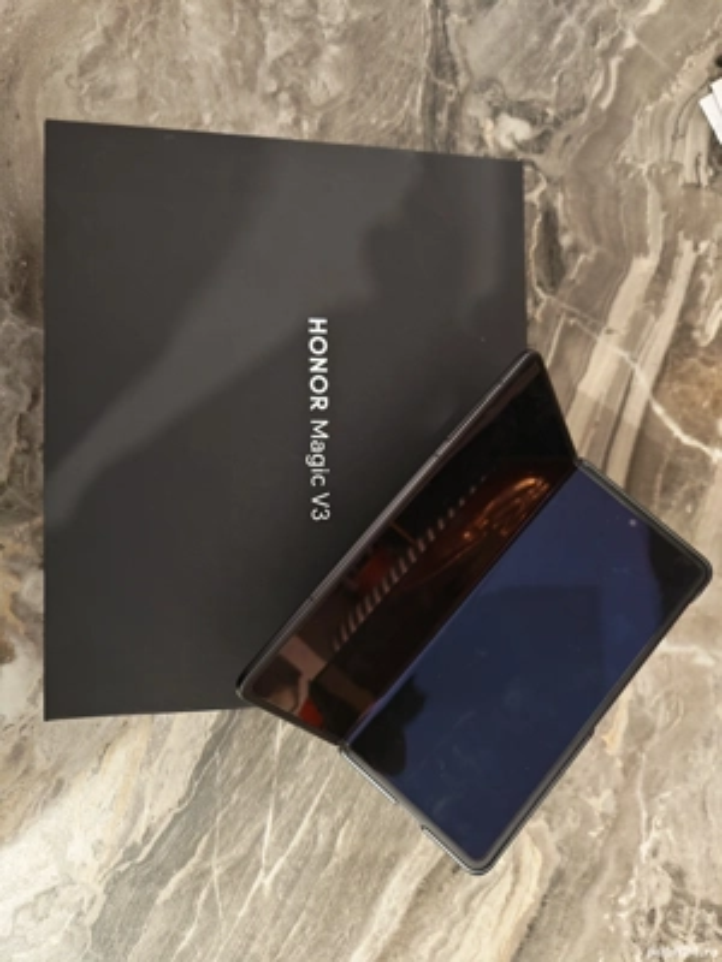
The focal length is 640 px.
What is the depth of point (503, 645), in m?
0.23
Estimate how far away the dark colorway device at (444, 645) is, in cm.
25.3
